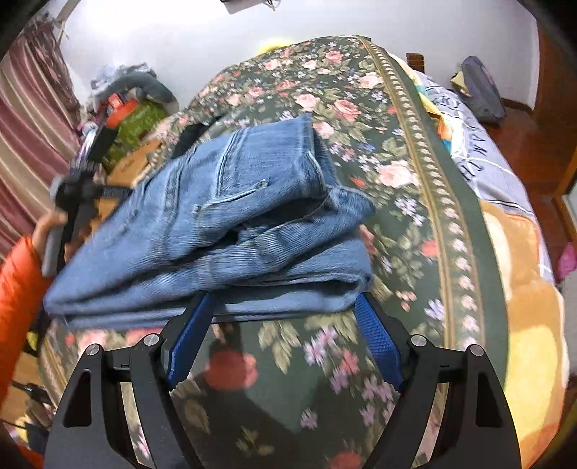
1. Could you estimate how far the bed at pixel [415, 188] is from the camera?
22.5 cm
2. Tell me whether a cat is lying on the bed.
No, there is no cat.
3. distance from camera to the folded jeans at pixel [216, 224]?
10.6 cm
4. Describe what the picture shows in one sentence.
A pair of blue jeans lies folded on a dark green floral cover on a bed, with black and blue gripper jaws in the foreground and a person in orange holding a black device at the left.
